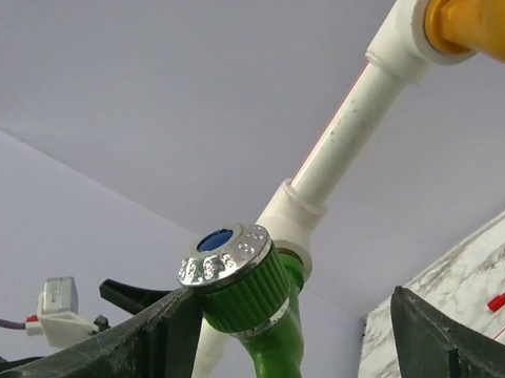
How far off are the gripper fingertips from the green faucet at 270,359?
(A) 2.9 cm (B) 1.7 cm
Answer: (A) 2.9 cm
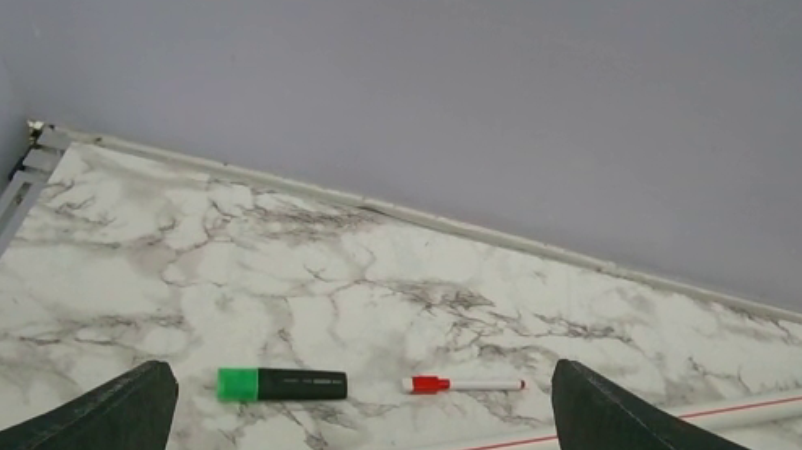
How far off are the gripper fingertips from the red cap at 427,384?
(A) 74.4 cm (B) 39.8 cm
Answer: (B) 39.8 cm
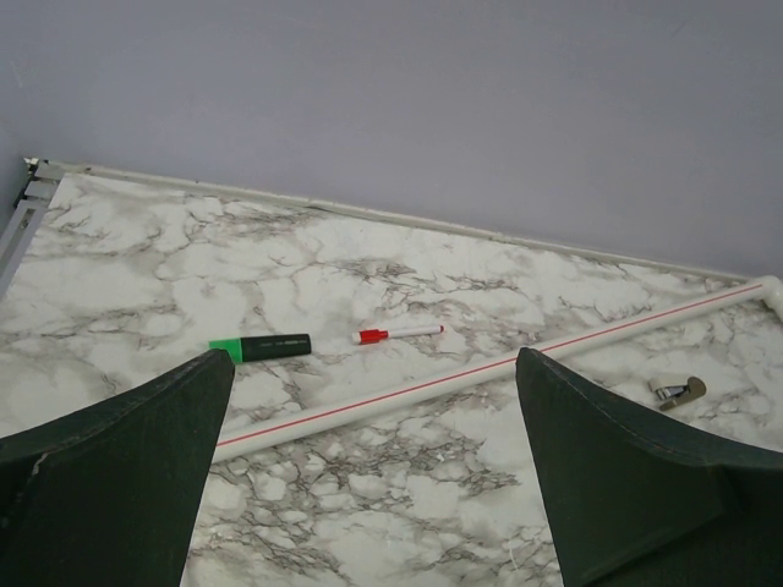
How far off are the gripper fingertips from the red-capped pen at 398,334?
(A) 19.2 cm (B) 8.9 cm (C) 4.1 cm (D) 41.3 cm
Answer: (D) 41.3 cm
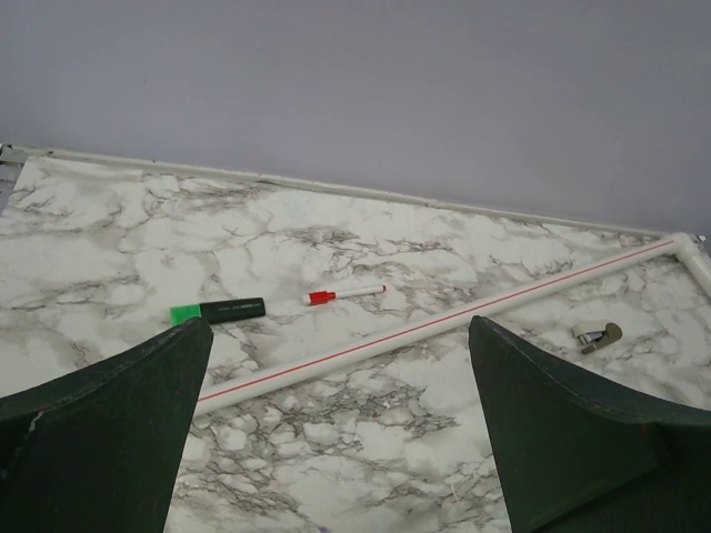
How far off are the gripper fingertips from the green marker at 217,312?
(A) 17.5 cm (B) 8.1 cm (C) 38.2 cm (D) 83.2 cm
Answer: (C) 38.2 cm
